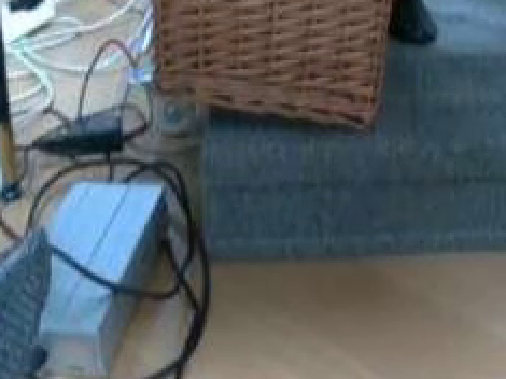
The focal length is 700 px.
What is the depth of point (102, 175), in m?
1.095
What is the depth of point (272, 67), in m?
0.876
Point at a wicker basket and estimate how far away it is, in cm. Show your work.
Location: (270, 9)
Edges: (153, 1), (385, 35)
Span in pixels = sqrt((385 - 153)^2 + (35 - 1)^2) = 234 px
Physical span: about 28.7 cm
Distance from the camera = focal length * physical span / span in pixels = 700 * 28.7 / 234 = 85.9 cm
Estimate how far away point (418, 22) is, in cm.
111.9
